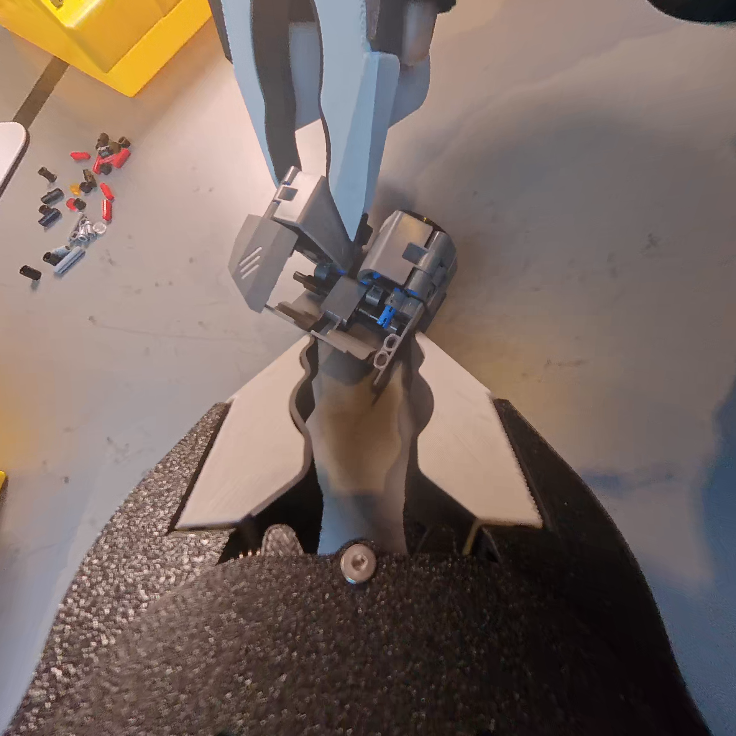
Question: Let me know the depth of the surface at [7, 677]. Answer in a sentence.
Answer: The camera sees the surface at [7, 677] at a depth of 150 mm.

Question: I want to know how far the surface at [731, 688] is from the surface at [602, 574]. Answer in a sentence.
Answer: The distance separating the surface at [731, 688] and the surface at [602, 574] is roughly 113 mm.

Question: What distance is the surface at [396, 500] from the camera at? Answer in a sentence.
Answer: In camera coordinates, the surface at [396, 500] has a depth of 137 mm.

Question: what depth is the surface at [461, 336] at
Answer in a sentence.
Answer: The camera is separated from the surface at [461, 336] by 150 mm.

